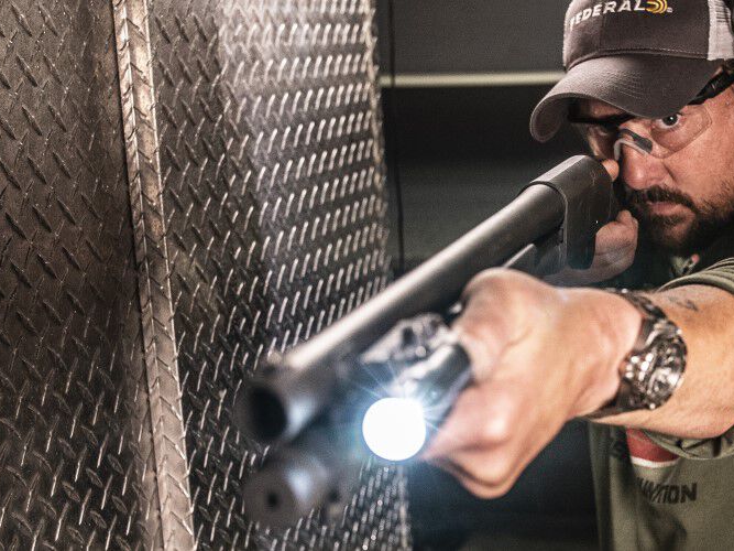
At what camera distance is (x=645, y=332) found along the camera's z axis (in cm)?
79

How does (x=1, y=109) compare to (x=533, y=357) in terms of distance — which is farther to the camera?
(x=1, y=109)

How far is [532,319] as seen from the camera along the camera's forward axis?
67 cm

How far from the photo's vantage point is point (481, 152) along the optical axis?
3748 mm

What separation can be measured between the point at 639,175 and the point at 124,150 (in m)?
0.79

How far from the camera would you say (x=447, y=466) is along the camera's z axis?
0.68 meters

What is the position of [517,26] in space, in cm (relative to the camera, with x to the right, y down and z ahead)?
(55, -90, 355)

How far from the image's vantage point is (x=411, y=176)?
3.86 meters

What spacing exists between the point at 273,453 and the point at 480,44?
3.17 metres

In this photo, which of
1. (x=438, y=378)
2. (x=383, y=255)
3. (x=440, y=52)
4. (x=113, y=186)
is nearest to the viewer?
(x=438, y=378)

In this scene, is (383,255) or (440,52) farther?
(440,52)

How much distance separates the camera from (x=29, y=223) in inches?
44.9

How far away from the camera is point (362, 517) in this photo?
5.97ft

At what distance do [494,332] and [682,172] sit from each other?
39.9 inches

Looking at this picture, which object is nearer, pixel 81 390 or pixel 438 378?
pixel 438 378

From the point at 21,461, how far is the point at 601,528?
109 cm

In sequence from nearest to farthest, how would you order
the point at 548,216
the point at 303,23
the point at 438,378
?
the point at 438,378 < the point at 548,216 < the point at 303,23

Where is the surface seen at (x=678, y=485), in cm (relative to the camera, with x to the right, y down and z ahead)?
(50, 34, 156)

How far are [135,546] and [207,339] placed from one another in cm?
28

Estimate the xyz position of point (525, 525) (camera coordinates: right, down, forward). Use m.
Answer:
(0.58, 0.91, 3.58)

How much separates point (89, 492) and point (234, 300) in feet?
1.12

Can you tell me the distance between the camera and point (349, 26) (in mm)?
1759

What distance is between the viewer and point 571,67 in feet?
5.07
